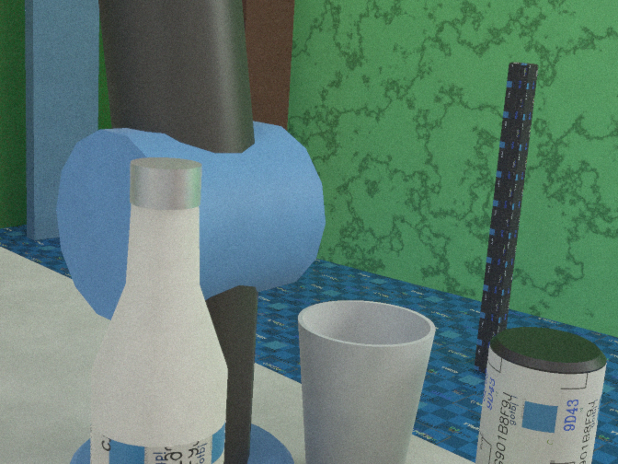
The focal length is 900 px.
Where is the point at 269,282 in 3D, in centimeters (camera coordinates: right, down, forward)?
(-2.2, 2.8, 50.9)

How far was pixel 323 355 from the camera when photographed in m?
0.53

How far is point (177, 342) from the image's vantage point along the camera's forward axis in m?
0.38

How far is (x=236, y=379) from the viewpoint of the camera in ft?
1.64

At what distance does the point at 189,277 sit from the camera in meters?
0.38

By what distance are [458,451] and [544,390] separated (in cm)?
153.5

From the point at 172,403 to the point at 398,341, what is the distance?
0.25 m

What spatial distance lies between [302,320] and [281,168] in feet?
0.36

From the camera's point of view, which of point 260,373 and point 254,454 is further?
point 260,373

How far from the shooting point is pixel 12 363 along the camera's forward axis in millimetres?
750

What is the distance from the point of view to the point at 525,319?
2.90 meters

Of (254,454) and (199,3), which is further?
(254,454)

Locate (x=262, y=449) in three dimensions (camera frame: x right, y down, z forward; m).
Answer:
(-0.029, 0.134, 0.553)

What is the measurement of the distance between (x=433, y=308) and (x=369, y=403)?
2.44 meters

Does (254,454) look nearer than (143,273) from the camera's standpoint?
No

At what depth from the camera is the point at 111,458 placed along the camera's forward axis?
385mm

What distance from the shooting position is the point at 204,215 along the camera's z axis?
17.52 inches

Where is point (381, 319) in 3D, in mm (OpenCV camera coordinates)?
(48, 58, 599)

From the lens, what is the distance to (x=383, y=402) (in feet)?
1.75

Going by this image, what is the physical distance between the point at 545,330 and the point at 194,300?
0.812 ft

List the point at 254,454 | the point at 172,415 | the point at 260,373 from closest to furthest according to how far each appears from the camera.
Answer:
the point at 172,415, the point at 254,454, the point at 260,373

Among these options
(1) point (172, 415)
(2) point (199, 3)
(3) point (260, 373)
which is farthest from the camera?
(3) point (260, 373)

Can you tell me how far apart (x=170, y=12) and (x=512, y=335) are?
0.27m
